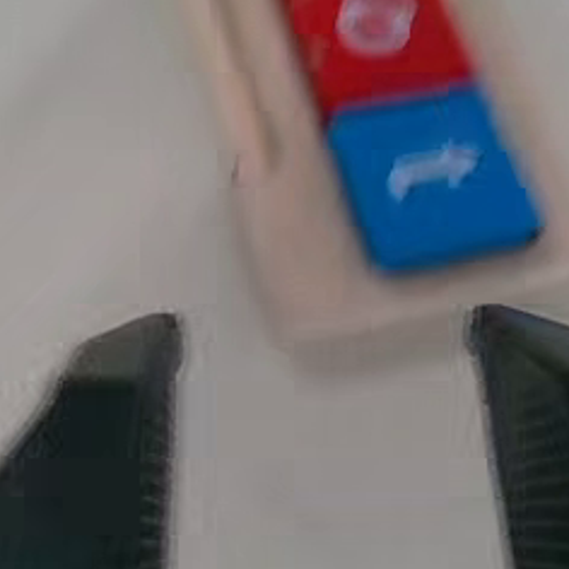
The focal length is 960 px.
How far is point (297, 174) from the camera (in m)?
0.171
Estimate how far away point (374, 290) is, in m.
0.160
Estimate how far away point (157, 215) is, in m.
0.176
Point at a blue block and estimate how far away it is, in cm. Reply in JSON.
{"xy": [430, 179], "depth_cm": 15.9}
